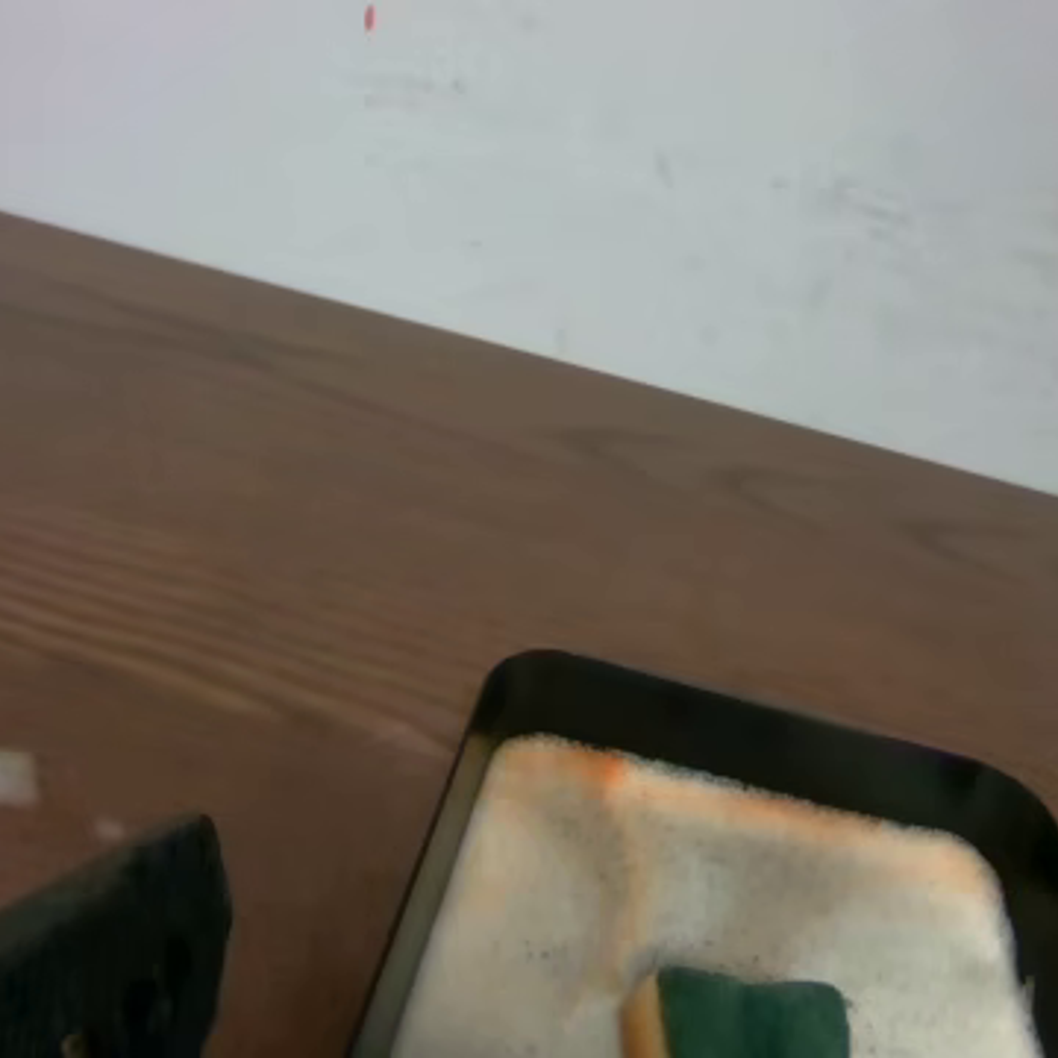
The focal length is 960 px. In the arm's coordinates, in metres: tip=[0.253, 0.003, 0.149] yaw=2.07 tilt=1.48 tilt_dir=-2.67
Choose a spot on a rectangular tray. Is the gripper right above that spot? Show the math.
Rectangular tray: pixel (598, 703)
Going straight down, the gripper lands: below the image
Offset right in the image ≈ 0.019 m
Offset up in the image ≈ 0.175 m
Image right, in the arm's axes = (cos(yaw), sin(yaw)) = (cos(2.07), sin(2.07)) = (-0.479, 0.878)
Image up, in the arm's axes = (-sin(yaw), cos(yaw)) = (-0.878, -0.479)
Move = offset right · image right + offset up · image up = 0.019 · (-0.479, 0.878) + 0.175 · (-0.878, -0.479) = (-0.163, -0.067) m
Target = tip + move = (0.253, 0.003) + (-0.163, -0.067) = (0.090, -0.064) m
Length of the move = √((-0.163)² + (-0.067)²) = 0.176 m
Lined up (within 0.02 m)? 0.176 ≥ 0.02, so no
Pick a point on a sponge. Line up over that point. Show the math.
Sponge: pixel (695, 1015)
Going straight down, the gripper lands: below the image
Offset right in the image ≈ 0.050 m
Offset up in the image ≈ 0.073 m
Image right, in the arm's axes = (cos(yaw), sin(yaw)) = (cos(2.07), sin(2.07)) = (-0.479, 0.878)
Image up, in the arm's axes = (-sin(yaw), cos(yaw)) = (-0.878, -0.479)
Move = offset right · image right + offset up · image up = 0.050 · (-0.479, 0.878) + 0.073 · (-0.878, -0.479) = (-0.088, 0.009) m
Target = tip + move = (0.253, 0.003) + (-0.088, 0.009) = (0.165, 0.012) m
Length of the move = √((-0.088)² + 0.009²) = 0.088 m
Lined up before the move (within 0.02 m)? 0.088 ≥ 0.02, so no
